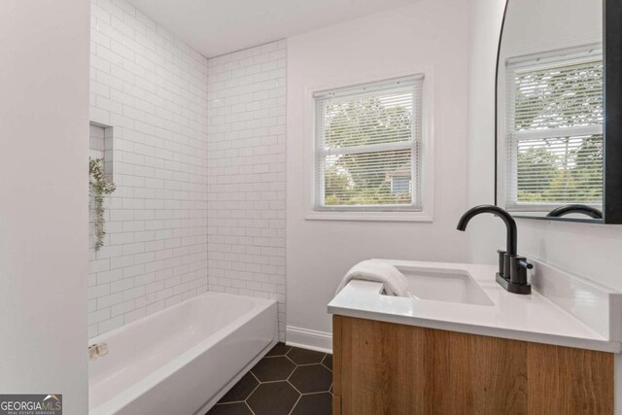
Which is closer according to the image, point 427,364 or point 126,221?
point 427,364

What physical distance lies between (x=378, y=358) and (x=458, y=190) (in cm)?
156

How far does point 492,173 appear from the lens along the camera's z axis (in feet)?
4.33

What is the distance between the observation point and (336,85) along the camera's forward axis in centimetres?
220

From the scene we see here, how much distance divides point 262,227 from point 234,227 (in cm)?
33

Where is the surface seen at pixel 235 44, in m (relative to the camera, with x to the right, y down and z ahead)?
(-0.72, -1.56, 2.47)

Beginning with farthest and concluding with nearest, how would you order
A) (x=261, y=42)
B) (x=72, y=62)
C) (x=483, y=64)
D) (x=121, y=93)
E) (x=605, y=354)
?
(x=261, y=42) → (x=121, y=93) → (x=483, y=64) → (x=72, y=62) → (x=605, y=354)

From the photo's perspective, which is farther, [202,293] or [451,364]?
[202,293]

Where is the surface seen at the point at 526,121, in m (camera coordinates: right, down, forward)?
(0.80, -0.32, 0.96)

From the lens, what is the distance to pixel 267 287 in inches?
96.3

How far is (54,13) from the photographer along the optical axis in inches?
28.2

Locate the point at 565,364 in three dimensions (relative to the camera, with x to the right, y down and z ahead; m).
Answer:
(0.56, 0.34, 0.57)

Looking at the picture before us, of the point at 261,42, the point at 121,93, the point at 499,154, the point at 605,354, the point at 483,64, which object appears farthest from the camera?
the point at 261,42

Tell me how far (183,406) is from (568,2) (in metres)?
2.29

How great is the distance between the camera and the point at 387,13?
6.75 ft

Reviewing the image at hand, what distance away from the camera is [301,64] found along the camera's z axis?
2.32m

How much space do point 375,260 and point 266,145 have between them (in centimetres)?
157

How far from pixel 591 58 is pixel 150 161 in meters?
2.52

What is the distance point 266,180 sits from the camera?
2.46 meters

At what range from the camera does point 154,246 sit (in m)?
2.17

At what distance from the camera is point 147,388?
1.24m

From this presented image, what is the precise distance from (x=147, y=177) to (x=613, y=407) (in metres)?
2.61

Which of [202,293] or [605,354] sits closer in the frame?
[605,354]
